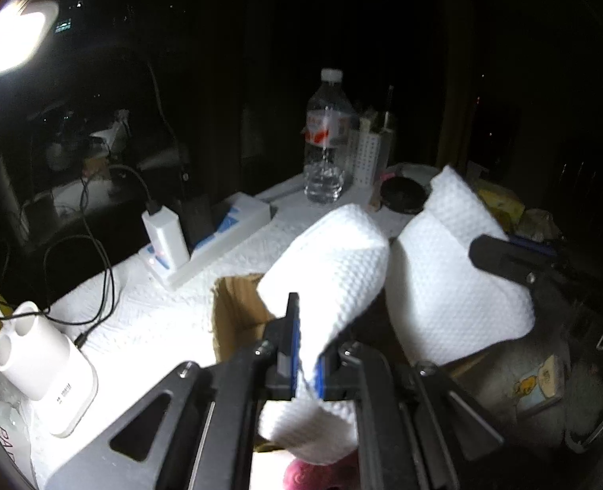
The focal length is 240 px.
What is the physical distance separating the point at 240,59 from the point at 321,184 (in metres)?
0.26

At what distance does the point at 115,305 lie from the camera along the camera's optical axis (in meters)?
0.21

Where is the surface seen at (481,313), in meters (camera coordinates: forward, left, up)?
(0.105, -0.101, -0.039)

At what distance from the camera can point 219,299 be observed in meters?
0.17

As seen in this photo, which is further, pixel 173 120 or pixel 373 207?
pixel 373 207

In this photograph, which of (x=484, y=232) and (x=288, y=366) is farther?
(x=484, y=232)

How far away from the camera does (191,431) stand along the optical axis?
48mm

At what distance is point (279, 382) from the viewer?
0.230 feet

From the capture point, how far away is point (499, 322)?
0.325 feet

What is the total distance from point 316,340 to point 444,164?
2.996 feet

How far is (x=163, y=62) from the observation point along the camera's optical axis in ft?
0.73

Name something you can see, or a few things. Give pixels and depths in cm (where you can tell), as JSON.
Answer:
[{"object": "tabletop", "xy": [148, 321], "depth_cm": 20.7}, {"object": "white cloth", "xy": [334, 270], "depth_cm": 11.3}, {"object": "water bottle", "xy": [326, 143]}]

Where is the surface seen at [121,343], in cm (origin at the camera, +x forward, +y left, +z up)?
(18.1, 18.2, -10.1)

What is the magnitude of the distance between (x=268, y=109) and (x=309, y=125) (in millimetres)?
111

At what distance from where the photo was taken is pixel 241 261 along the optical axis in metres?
0.29

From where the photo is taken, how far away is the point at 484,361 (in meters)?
0.18

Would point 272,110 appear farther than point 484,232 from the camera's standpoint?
Yes

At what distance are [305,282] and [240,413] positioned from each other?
71mm
